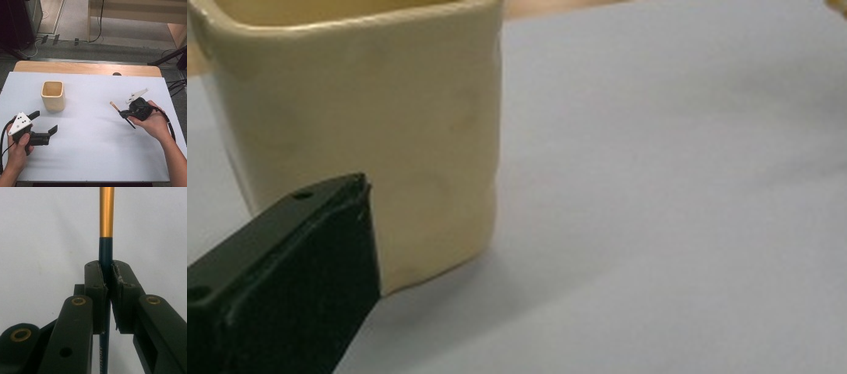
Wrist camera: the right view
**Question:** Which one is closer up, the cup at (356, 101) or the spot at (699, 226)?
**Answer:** The cup at (356, 101).

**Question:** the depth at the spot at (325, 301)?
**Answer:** Approximately 8.0 cm.

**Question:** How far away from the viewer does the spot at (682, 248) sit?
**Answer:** Approximately 24.0 cm.

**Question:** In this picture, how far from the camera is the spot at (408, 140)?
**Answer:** Approximately 16.9 cm.

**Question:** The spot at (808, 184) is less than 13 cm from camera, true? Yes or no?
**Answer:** No.

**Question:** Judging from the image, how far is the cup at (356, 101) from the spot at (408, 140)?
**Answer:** Approximately 2.2 cm.

